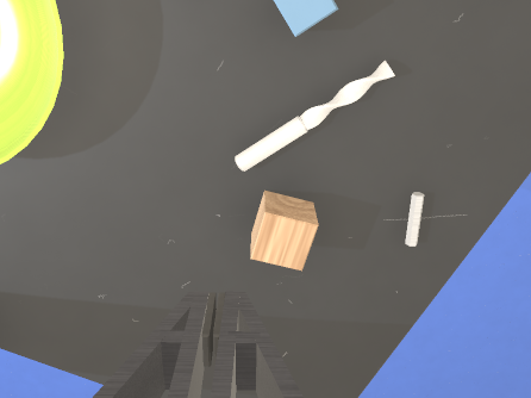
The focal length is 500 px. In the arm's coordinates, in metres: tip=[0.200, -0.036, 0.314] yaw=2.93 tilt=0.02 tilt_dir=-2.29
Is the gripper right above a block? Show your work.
Block: at (283, 230)
Where the gripper would land: (245, 82)
Gap right in the image ≈ 0.027 m
Gap up in the image ≈ -0.094 m
Image right, in the arm's axes = (cos(yaw), sin(yaw)) = (cos(2.93), sin(2.93)) = (-0.978, 0.210)
Image up, in the arm's axes = (-sin(yaw), cos(yaw)) = (-0.210, -0.978)
Move = gap right × image right + gap up × image up = 0.027 × (-0.978, 0.210) + (-0.094) × (-0.210, -0.978) = (-0.007, 0.098) m
Target = tip + move = (0.200, -0.036) + (-0.007, 0.098) = (0.193, 0.062) m
Distance to move = √((-0.007)² + 0.098²) = 0.098 m
Lined up (within 0.02 m)? 0.098 ≥ 0.02, so no
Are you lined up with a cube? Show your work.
Cube: at (303, 0)
Where the gripper would land: (245, 82)
Gap right in the image ≈ 0.035 m
Gap up in the image ≈ 0.056 m
Image right, in the arm's axes = (cos(yaw), sin(yaw)) = (cos(2.93), sin(2.93)) = (-0.978, 0.210)
Image up, in the arm's axes = (-sin(yaw), cos(yaw)) = (-0.210, -0.978)
Move = gap right × image right + gap up × image up = 0.035 × (-0.978, 0.210) + 0.056 × (-0.210, -0.978) = (-0.046, -0.047) m
Target = tip + move = (0.200, -0.036) + (-0.046, -0.047) = (0.154, -0.083) m
Distance to move = √((-0.046)² + (-0.047)²) = 0.066 m
Lined up (within 0.02 m)? 0.066 ≥ 0.02, so no
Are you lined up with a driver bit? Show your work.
Driver bit: at (414, 218)
Where the gripper would land: (245, 82)
Gap right in the image ≈ 0.129 m
Gap up in the image ≈ -0.100 m
Image right, in the arm's axes = (cos(yaw), sin(yaw)) = (cos(2.93), sin(2.93)) = (-0.978, 0.210)
Image up, in the arm's axes = (-sin(yaw), cos(yaw)) = (-0.210, -0.978)
Move = gap right × image right + gap up × image up = 0.129 × (-0.978, 0.210) + (-0.100) × (-0.210, -0.978) = (-0.105, 0.125) m
Target = tip + move = (0.200, -0.036) + (-0.105, 0.125) = (0.095, 0.089) m
Distance to move = √((-0.105)² + 0.125²) = 0.163 m
Lined up (within 0.02 m)? 0.163 ≥ 0.02, so no
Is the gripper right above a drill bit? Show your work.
Drill bit: at (308, 119)
Where the gripper would land: (245, 82)
Gap right in the image ≈ 0.045 m
Gap up in the image ≈ -0.023 m
Image right, in the arm's axes = (cos(yaw), sin(yaw)) = (cos(2.93), sin(2.93)) = (-0.978, 0.210)
Image up, in the arm's axes = (-sin(yaw), cos(yaw)) = (-0.210, -0.978)
Move = gap right × image right + gap up × image up = 0.045 × (-0.978, 0.210) + (-0.023) × (-0.210, -0.978) = (-0.039, 0.032) m
Target = tip + move = (0.200, -0.036) + (-0.039, 0.032) = (0.161, -0.004) m
Distance to move = √((-0.039)² + 0.032²) = 0.050 m
Lined up (within 0.02 m)? 0.050 ≥ 0.02, so no
